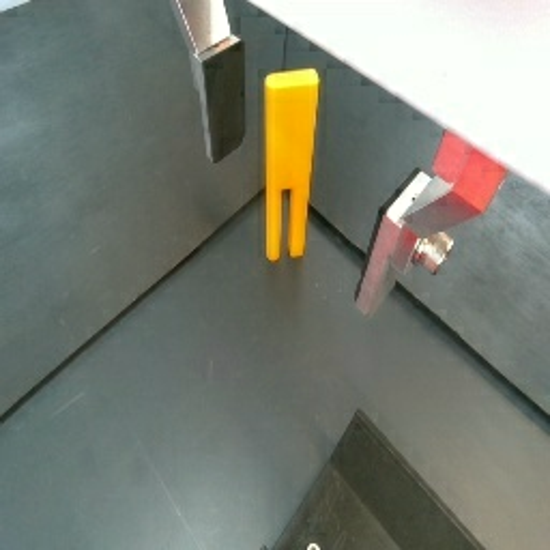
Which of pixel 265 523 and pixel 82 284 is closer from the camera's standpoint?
pixel 265 523

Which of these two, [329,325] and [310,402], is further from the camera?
[329,325]

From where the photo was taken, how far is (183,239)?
13.90 inches

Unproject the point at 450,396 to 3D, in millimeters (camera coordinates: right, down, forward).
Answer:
(159, 78, 292)

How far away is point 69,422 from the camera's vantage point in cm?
28.4

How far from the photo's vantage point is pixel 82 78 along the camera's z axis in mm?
300

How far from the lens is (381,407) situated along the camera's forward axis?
0.948 feet

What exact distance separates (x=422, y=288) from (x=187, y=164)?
0.25 m

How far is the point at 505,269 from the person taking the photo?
0.29 meters

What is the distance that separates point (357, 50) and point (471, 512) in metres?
0.28

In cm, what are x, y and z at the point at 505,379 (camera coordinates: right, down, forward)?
(21.3, 6.9, 29.9)

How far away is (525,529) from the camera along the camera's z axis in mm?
246

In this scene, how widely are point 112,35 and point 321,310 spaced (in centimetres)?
27.8

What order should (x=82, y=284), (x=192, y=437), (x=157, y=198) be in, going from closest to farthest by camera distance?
(x=192, y=437) → (x=82, y=284) → (x=157, y=198)

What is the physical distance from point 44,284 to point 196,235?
143mm

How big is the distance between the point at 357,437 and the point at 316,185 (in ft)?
0.71

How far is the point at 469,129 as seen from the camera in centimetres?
6.8

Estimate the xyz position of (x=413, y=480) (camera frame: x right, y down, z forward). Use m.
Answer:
(0.099, 0.104, 0.228)

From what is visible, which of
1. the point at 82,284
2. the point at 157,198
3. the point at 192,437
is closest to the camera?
the point at 192,437

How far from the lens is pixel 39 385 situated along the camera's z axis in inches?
11.60

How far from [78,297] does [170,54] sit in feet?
0.66

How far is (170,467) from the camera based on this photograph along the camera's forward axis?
0.27 m
